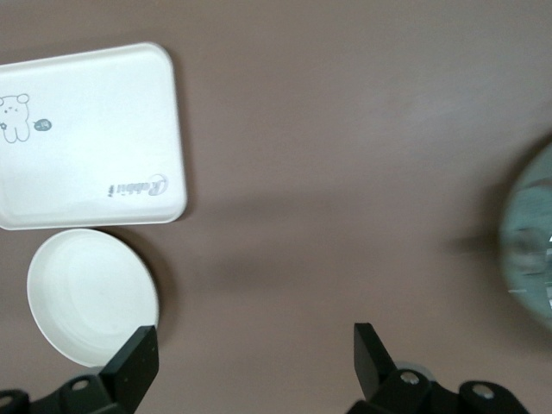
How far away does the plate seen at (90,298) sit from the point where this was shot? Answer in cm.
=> around 47.5cm
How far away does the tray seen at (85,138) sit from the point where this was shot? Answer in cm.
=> around 43.2cm
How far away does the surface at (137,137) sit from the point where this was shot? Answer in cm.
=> around 41.9cm
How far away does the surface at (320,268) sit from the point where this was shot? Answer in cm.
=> around 40.7cm
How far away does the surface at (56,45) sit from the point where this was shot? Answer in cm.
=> around 42.1cm
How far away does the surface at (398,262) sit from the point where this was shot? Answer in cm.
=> around 38.9cm
